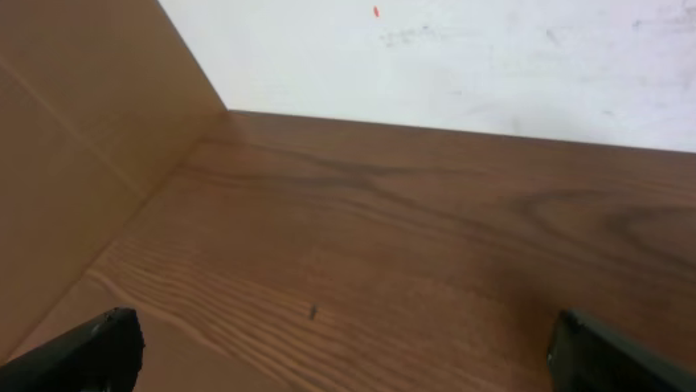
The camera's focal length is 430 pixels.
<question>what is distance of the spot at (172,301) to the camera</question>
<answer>approximately 0.514 metres</answer>
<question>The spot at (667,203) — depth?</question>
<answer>approximately 0.406 metres</answer>
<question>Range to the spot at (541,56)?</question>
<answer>approximately 0.424 metres</answer>
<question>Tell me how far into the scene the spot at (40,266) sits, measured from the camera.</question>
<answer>approximately 0.544 metres</answer>
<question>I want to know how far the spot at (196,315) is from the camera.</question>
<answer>approximately 0.488 metres</answer>
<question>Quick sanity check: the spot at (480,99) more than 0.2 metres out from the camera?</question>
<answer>yep</answer>
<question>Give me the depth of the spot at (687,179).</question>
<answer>approximately 0.415 metres</answer>
